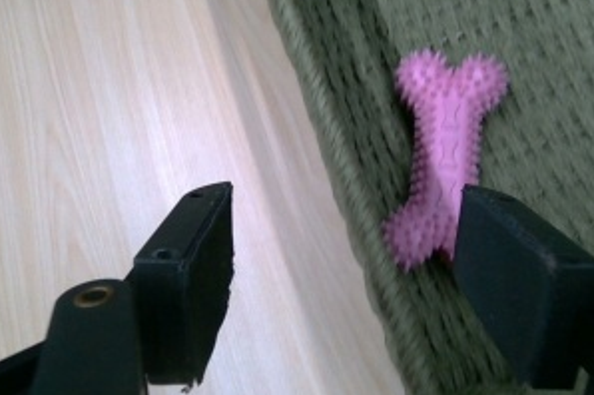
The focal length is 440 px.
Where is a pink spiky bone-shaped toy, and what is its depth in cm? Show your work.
Location: (451, 96)
Edges: (436, 249), (453, 68)
Apparent size = √((453 − 436)² + (249 − 68)²) = 182 px
True size ≈ 9.4 cm
Depth = focal length × true size / apparent size = 440 × 9.4 / 182 = 22.7 cm
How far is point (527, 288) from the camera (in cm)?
7.4
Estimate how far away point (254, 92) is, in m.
0.28
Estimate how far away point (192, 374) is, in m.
0.07
